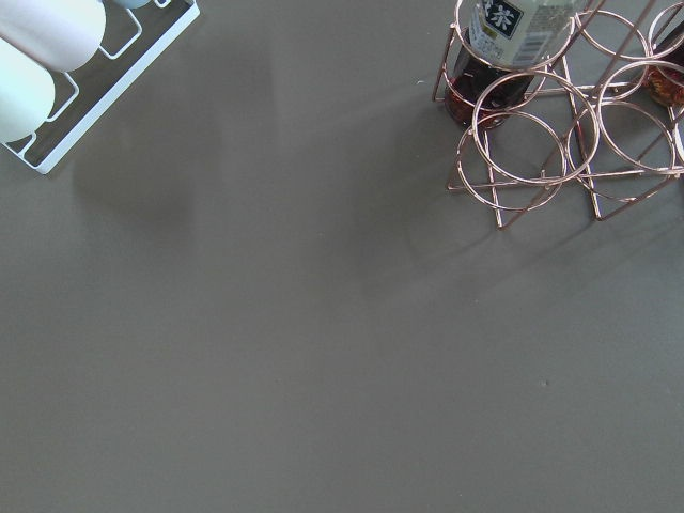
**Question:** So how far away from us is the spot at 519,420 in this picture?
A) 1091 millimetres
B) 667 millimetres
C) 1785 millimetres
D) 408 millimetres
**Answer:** D

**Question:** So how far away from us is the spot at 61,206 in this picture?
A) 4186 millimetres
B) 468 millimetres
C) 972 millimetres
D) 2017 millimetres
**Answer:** B

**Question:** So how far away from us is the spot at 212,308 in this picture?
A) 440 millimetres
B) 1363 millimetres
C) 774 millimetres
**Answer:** A

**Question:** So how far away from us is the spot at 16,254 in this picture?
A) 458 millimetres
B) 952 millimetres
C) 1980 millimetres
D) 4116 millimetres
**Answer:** A

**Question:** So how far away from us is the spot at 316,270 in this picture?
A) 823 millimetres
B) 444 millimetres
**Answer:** B

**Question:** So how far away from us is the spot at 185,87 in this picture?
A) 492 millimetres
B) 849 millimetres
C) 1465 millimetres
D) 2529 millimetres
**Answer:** A

